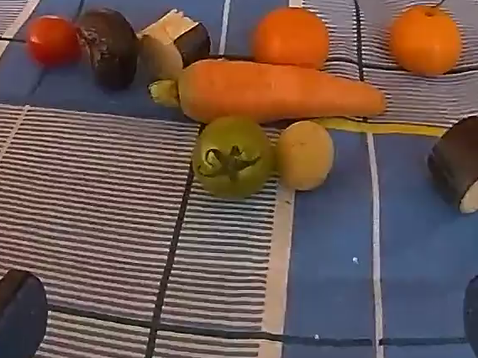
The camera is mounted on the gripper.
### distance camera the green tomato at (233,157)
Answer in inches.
Approx. 7.6 in

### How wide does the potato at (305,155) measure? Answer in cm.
Approx. 2.4 cm

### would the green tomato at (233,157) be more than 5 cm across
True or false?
False

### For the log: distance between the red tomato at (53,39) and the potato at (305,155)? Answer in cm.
Approx. 14.8 cm

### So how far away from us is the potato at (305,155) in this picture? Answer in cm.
Approx. 20.8 cm

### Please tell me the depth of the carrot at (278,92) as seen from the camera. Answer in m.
Approx. 0.228 m

